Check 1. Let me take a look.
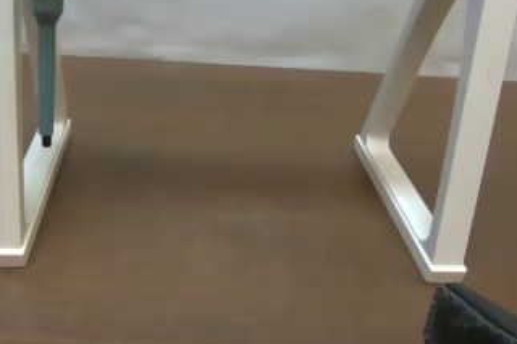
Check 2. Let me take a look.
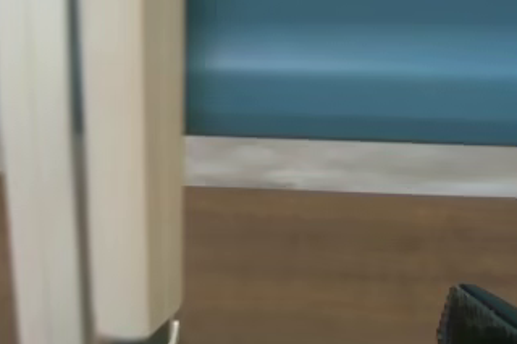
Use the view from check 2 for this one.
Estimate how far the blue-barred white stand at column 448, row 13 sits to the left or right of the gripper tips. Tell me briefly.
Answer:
Looks like 0.064 m to the right.
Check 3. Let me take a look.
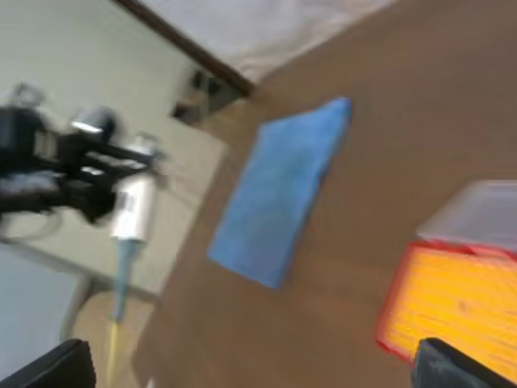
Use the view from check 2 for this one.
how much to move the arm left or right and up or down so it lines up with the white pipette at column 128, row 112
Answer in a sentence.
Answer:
Jog 0.019 m to the left and 0.021 m up.
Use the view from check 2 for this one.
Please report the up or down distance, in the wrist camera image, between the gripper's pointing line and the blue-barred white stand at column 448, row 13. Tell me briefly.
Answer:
0.037 m up.
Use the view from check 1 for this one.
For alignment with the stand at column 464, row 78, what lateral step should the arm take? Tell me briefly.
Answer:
Looks like 0.148 m to the right.
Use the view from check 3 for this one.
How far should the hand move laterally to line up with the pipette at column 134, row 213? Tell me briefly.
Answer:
Probably 0.136 m to the left.
